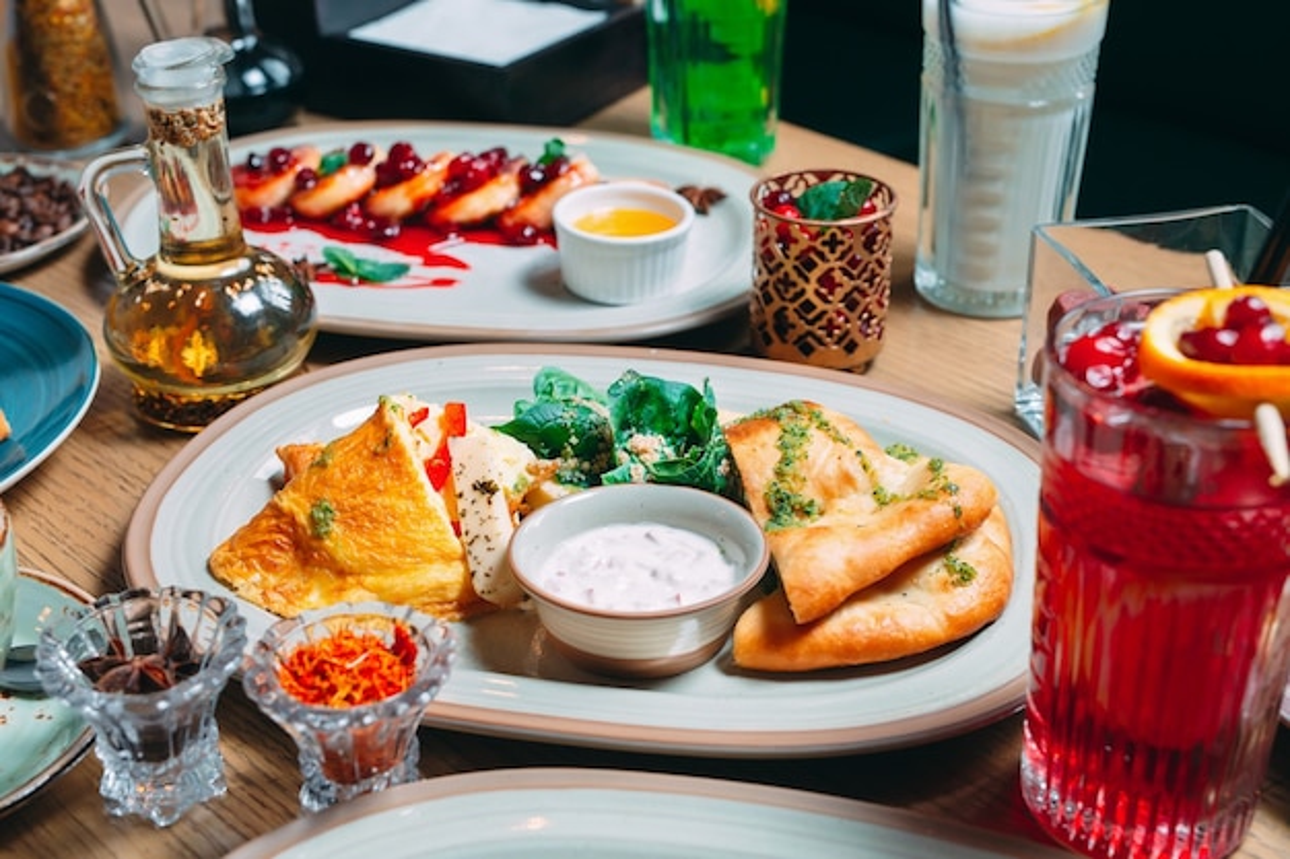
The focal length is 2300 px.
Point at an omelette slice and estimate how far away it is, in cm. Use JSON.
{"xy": [355, 530], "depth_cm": 84.2}
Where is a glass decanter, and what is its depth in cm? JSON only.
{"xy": [200, 256], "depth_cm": 95.3}
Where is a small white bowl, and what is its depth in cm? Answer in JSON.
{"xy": [641, 627], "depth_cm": 77.5}
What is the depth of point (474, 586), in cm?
82.9
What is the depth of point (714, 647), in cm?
79.9
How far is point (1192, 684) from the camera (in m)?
0.687
